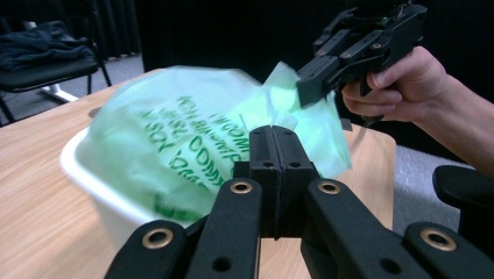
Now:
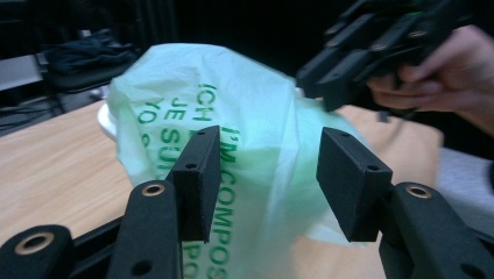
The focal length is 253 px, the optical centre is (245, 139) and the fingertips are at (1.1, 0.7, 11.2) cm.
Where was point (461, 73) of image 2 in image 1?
[417, 86]
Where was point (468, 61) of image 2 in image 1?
[422, 75]
